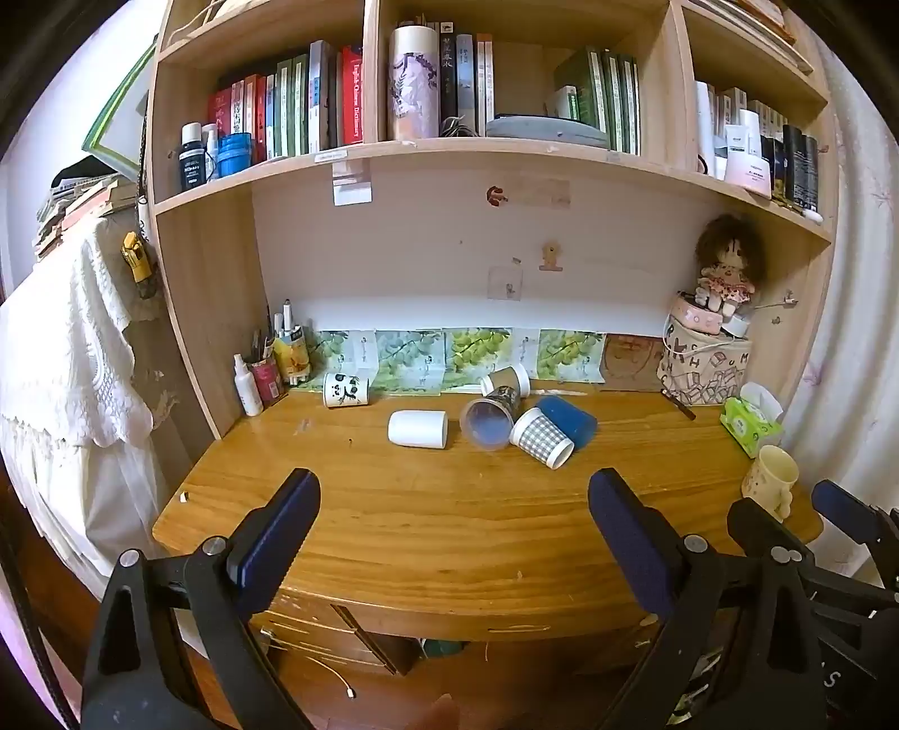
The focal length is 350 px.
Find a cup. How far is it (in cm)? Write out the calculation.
Location: (538, 437)
Edges: (528, 453), (555, 426)
Size in pixels = √((555 − 528)² + (453 − 426)²) = 38 px
Physical size ≈ 5.8 cm
Depth = focal length × physical size ÷ size in pixels = 350 × 5.8 ÷ 38 = 53.4 cm
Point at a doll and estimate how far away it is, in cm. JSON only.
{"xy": [729, 249], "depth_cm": 50.0}
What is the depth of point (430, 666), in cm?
72.8
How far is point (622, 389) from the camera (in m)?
0.69
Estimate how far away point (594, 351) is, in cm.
73.0
